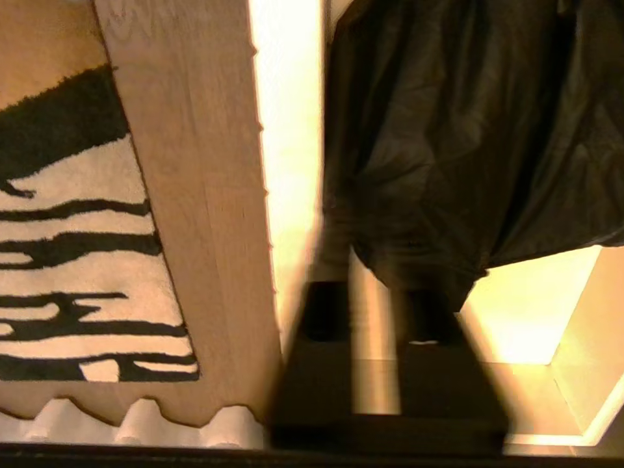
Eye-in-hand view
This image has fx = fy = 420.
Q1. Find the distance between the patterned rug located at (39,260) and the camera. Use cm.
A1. about 66.0 cm

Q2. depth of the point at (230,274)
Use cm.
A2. about 67.2 cm

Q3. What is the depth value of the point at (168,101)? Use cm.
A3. about 52.4 cm

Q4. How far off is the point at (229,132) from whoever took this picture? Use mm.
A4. about 544 mm

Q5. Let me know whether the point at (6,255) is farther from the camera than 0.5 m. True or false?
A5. true

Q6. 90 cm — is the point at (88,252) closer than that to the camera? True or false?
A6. true

